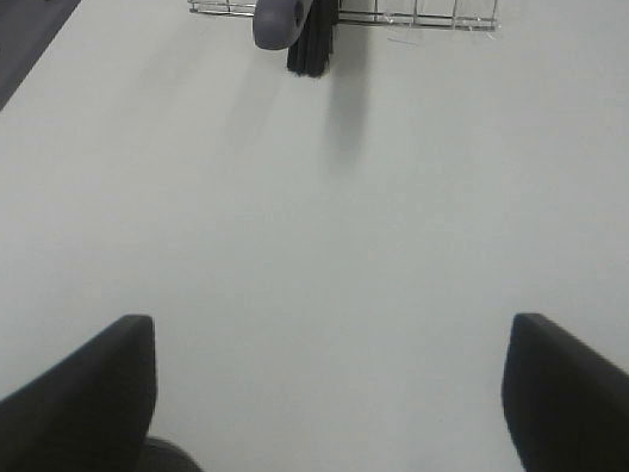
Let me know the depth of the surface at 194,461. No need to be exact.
Estimated at 34 centimetres.
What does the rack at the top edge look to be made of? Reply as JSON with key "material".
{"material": "metal wire"}
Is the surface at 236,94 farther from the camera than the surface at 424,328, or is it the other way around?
That's the surface at 236,94.
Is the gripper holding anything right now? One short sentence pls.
No, there's nothing between the gripper's fingers.
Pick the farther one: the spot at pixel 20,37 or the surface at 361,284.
The spot at pixel 20,37 is the more distant one.
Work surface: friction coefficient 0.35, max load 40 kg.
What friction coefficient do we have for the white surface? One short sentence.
The white surface's friction coefficient is listed as 0.35.
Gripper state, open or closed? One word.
Open
